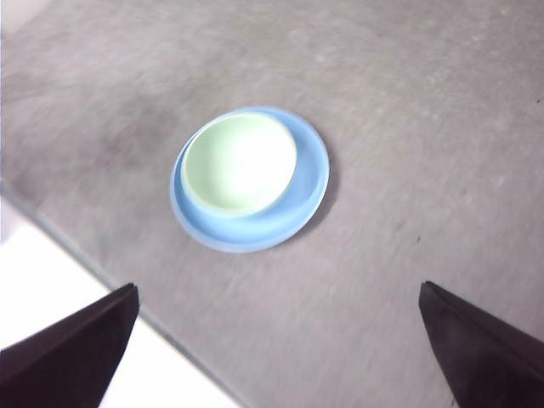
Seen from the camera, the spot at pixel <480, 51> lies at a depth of five hundred nineteen millimetres.
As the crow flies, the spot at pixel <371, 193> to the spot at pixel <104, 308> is three hundred ninety-four millimetres.
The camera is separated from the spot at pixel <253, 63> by five hundred seventy-five millimetres.
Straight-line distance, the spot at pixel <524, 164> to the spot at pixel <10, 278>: six hundred forty-six millimetres.
